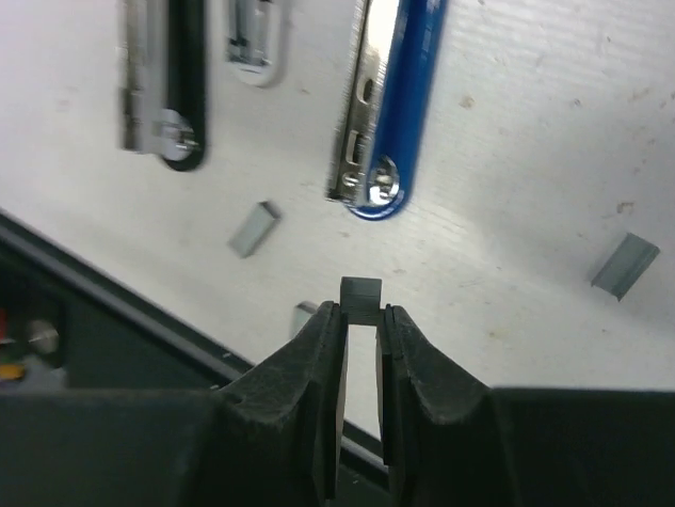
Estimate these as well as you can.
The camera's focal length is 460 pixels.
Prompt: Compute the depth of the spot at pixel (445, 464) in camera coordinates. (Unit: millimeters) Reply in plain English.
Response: Looks like 49 millimeters.

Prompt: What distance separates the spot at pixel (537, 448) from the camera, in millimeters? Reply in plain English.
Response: About 30 millimeters.

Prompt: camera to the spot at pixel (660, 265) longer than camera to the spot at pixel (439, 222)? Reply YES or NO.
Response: NO.

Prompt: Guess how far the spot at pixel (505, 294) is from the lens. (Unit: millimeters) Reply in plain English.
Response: Maybe 211 millimeters.

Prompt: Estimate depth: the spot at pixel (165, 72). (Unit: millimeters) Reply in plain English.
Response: About 246 millimeters.

